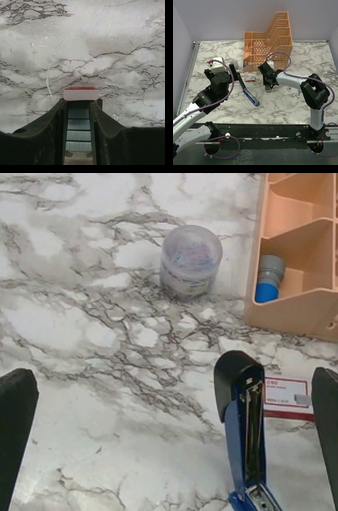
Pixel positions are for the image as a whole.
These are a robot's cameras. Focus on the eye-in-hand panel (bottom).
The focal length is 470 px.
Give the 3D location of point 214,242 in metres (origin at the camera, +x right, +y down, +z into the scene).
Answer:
(0.045, -0.099, 0.458)

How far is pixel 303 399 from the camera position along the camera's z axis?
0.432 m

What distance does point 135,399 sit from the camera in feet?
1.431

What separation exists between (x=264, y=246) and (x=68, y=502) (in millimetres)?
309

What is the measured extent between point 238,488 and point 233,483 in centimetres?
3.0

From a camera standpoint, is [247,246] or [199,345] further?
[247,246]

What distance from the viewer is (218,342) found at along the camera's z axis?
0.468m

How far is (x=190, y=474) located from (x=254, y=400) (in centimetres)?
13.1

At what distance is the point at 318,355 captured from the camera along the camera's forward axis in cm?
47.1

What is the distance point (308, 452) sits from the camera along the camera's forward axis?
42.7 cm

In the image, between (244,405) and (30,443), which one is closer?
(244,405)

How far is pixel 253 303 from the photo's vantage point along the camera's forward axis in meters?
0.445

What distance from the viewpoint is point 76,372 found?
44.3cm

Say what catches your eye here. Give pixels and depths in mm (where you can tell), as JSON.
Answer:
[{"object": "small clear round pot", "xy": [191, 261]}, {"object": "stapler", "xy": [248, 449], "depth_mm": 345}]

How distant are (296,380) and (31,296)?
273 millimetres

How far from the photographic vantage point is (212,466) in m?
0.416

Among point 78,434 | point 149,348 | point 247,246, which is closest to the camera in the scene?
point 78,434

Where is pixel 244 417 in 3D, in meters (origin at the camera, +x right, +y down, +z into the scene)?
(0.052, 0.052, 0.321)
